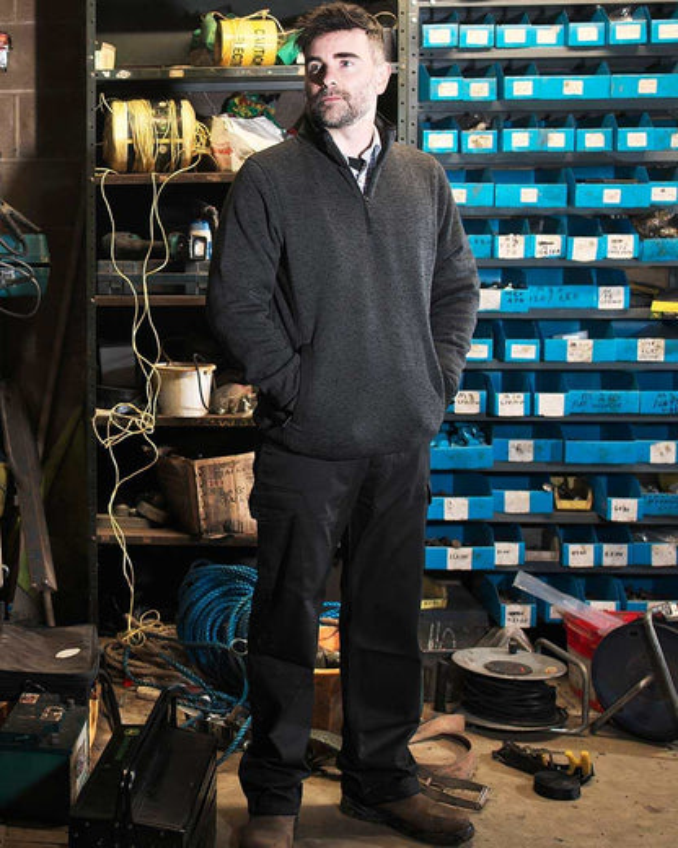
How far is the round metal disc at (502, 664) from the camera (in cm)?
321.3
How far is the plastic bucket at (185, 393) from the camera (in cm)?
356.4
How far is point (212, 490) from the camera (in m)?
3.582
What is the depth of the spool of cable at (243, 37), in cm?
351.2
